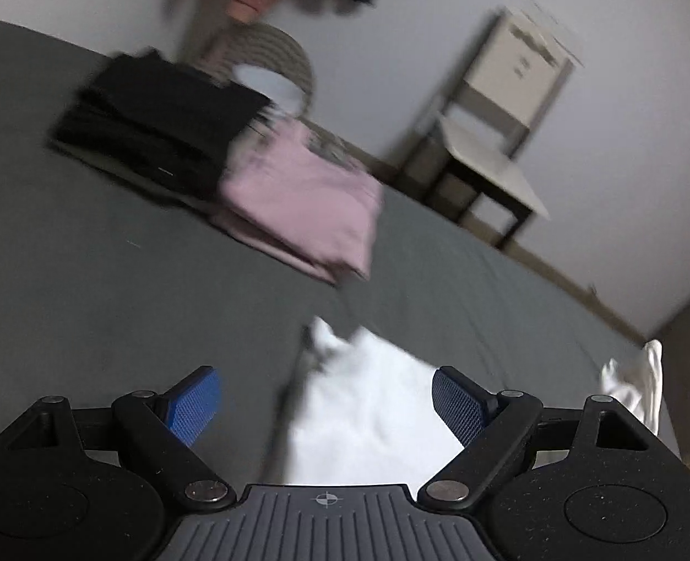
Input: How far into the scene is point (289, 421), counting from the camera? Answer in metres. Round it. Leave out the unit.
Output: 0.26
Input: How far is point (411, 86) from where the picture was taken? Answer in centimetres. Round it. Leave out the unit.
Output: 145
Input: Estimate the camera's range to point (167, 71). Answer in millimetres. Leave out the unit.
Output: 388
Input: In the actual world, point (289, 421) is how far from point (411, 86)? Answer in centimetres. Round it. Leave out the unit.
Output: 148
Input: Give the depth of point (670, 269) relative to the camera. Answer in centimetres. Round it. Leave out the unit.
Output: 180
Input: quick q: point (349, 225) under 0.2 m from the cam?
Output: No.
